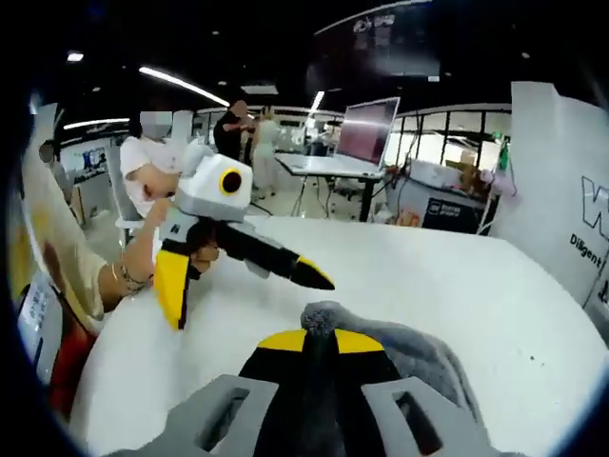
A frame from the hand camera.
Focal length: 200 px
closer to camera: the spot at x=193, y=282 or the desk at x=328, y=167? Format: JSON
=> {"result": "spot at x=193, y=282"}
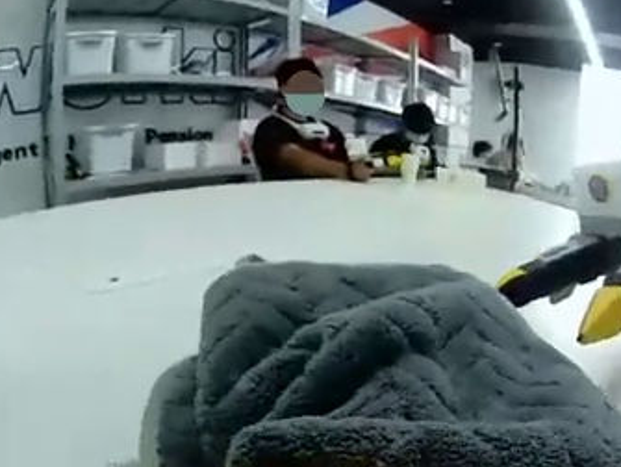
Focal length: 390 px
closer to camera: the spot at x=570, y=106 or the spot at x=169, y=136? Format: JSON
=> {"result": "spot at x=169, y=136"}
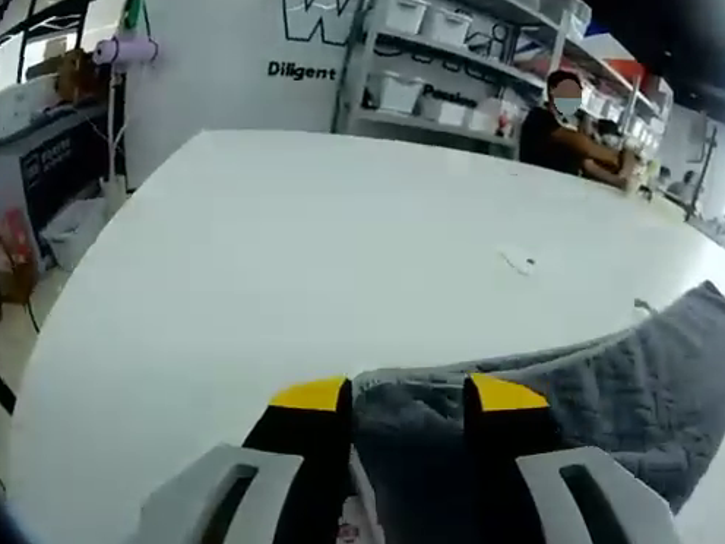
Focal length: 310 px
closer to camera: the towel at x=620, y=383 or the small scrap at x=516, y=259? Format: JSON
=> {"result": "towel"}
